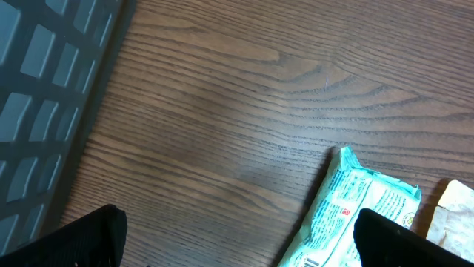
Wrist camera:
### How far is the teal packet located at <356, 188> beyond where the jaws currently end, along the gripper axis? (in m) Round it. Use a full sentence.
The approach depth from the fingertips to the teal packet located at <356, 188> is about 0.08m.

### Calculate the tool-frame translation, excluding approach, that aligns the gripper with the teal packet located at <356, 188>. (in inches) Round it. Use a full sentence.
In the gripper's own frame, pointing the fingers straight at the teal packet located at <356, 188> calls for a shift of 4in to the right and 2in down.

